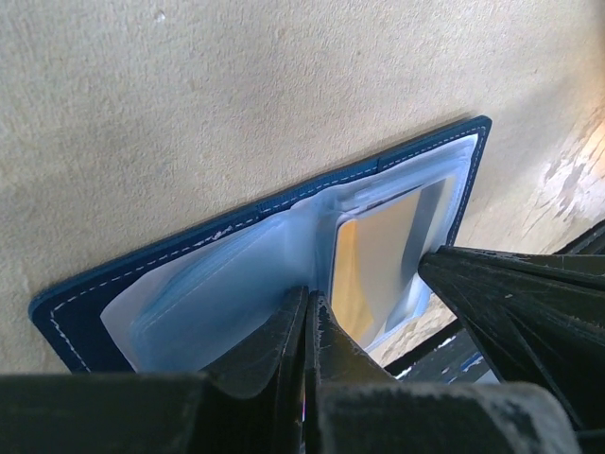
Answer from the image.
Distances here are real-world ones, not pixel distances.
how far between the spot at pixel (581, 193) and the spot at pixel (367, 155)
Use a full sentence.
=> The vector from the spot at pixel (581, 193) to the spot at pixel (367, 155) has a length of 25.7 centimeters.
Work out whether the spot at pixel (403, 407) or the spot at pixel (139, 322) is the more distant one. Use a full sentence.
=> Of the spot at pixel (403, 407) and the spot at pixel (139, 322), the one farther from the camera is the spot at pixel (139, 322).
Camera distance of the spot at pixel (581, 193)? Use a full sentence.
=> The distance from the camera to the spot at pixel (581, 193) comes out to 30.1 centimeters.
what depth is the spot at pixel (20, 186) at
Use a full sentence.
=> Looking through the camera, the spot at pixel (20, 186) is about 8.2 centimeters away.
